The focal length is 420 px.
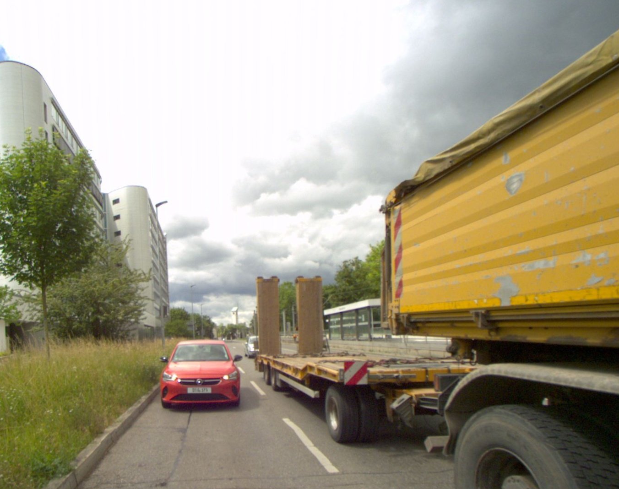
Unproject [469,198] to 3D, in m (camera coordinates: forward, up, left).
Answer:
(2.81, 0.23, -0.88)

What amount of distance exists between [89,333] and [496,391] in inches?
811

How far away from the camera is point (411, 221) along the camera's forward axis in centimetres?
351

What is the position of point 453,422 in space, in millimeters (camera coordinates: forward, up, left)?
(2866, -1180, -934)

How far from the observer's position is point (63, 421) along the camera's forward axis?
5.34 metres

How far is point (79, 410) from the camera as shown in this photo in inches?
225

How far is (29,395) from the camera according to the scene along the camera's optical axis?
5.29 meters

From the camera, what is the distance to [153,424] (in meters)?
7.01

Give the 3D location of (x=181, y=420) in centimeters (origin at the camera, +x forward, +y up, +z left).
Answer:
(747, -341, 247)

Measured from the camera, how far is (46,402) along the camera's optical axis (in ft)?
17.4

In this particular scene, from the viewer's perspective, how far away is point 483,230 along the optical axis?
2.66m

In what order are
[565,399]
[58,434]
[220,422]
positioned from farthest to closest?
[220,422], [58,434], [565,399]

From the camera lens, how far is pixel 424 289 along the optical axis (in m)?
3.27

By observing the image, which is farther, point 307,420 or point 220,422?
point 307,420

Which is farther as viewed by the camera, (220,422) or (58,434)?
(220,422)

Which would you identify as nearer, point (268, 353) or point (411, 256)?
point (411, 256)

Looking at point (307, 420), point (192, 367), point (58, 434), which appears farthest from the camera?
point (192, 367)

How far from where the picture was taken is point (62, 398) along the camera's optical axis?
601 centimetres

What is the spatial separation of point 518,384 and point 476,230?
124 centimetres

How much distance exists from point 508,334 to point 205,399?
6.52 metres

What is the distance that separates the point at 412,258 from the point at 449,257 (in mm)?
529

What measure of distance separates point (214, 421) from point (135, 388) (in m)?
2.87

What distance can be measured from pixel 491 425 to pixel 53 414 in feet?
17.8
